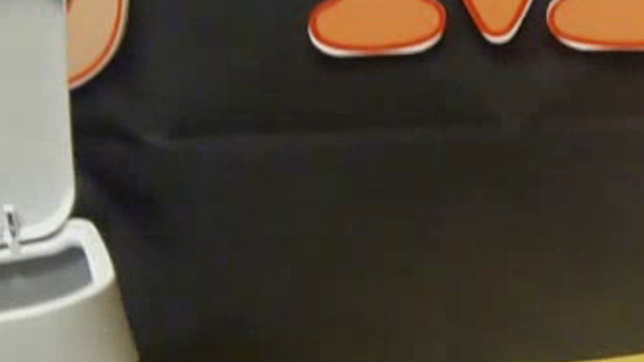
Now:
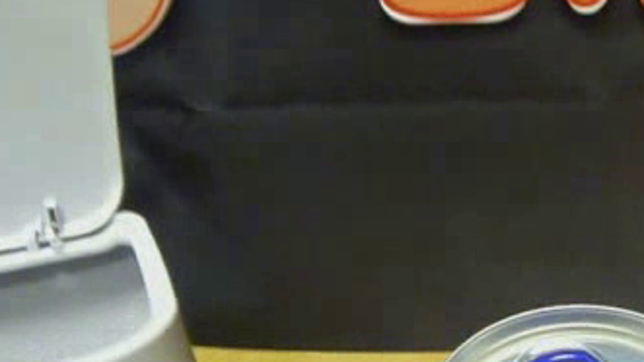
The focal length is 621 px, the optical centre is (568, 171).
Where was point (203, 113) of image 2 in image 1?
[150, 144]
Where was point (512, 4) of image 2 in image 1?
[430, 36]
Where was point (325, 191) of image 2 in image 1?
[263, 217]
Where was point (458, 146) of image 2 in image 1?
[384, 172]
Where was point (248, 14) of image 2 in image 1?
[191, 49]
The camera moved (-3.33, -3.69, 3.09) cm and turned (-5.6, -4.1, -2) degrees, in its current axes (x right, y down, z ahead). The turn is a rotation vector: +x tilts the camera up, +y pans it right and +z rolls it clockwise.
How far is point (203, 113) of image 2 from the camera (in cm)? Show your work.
Match in image 1: (150, 144)
Lens distortion: too large to triangulate
Depth by eye ~ 52.2 cm
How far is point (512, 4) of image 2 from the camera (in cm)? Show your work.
Match in image 1: (430, 36)
Lens distortion: too large to triangulate
Depth by eye ~ 49.4 cm
